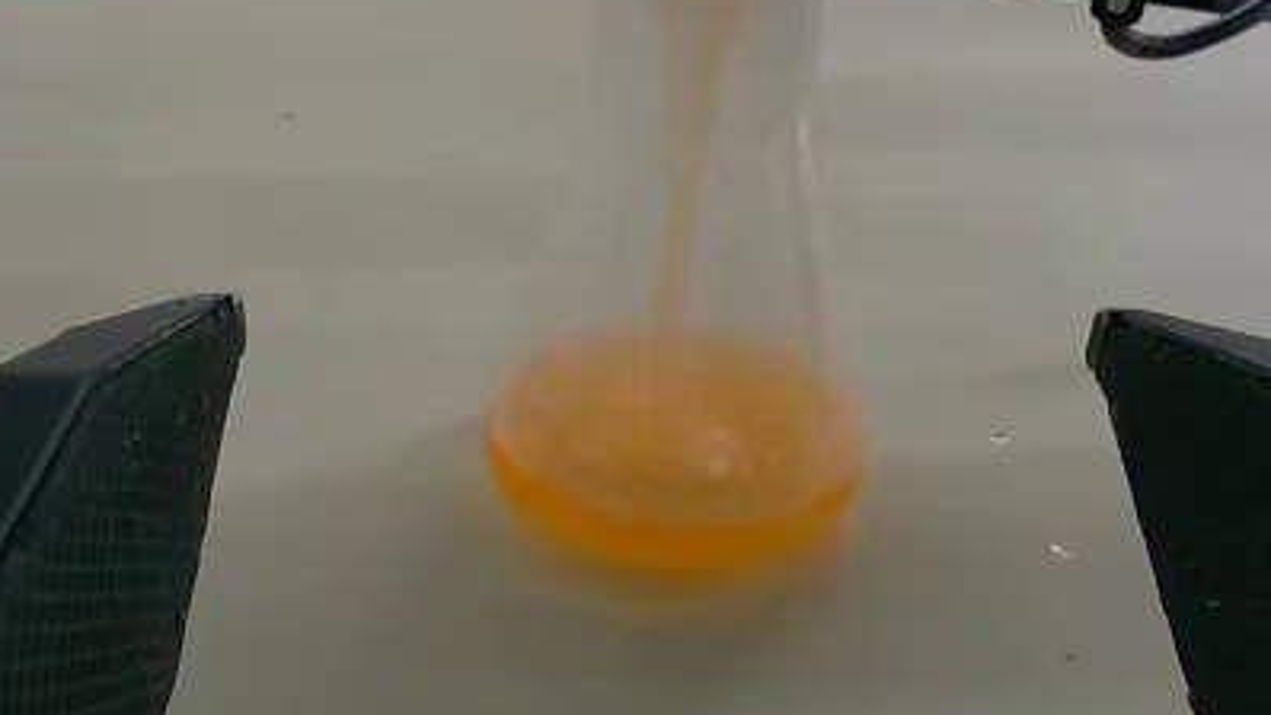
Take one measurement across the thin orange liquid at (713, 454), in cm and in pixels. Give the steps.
Actual span ≈ 8.1 cm
Edge pixels: (490, 454), (857, 454)
Apparent span = 857 - 490 = 367 px
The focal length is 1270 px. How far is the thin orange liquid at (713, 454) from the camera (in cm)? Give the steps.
Depth = focal length × actual span / apparent span = 1270 × 8.1 / 367 = 28.0 cm
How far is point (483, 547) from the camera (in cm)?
25.8
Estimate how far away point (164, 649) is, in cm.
8.3
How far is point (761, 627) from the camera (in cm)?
24.4
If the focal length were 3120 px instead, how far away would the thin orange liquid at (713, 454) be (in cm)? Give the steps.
Depth = focal length × actual span / apparent span = 3120 × 8.1 / 367 = 68.9 cm
